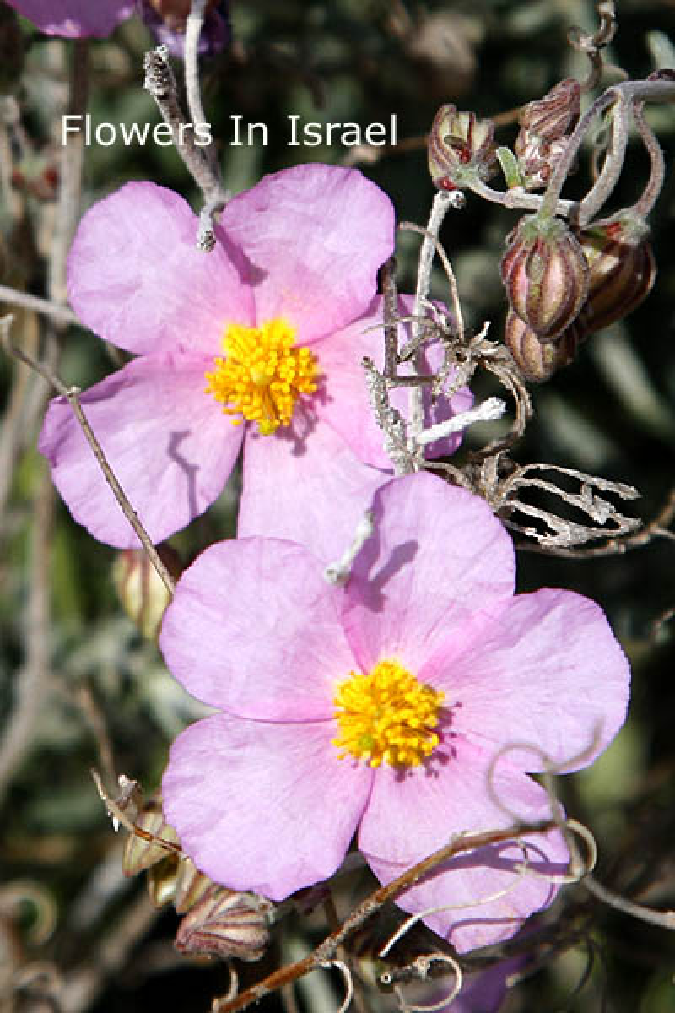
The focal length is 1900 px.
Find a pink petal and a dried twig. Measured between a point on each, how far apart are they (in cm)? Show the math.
Pink petal: at (468, 873), depth ≈ 10.9 cm
Dried twig: at (373, 909), depth ≈ 10.8 cm
Gap across the image ≈ 0.6 cm
Depth gap = 10.9 − 10.8 = 0.1 cm
Distance = √(gap across the image² + depth gap²) = √(0.6² + 0.1²) = 0.6 cm
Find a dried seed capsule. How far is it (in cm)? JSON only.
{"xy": [545, 274], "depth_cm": 10.6}
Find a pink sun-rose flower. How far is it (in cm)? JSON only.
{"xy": [387, 709], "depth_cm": 11.1}
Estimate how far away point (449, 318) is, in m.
0.116
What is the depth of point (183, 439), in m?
0.121
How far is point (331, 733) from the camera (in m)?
0.114
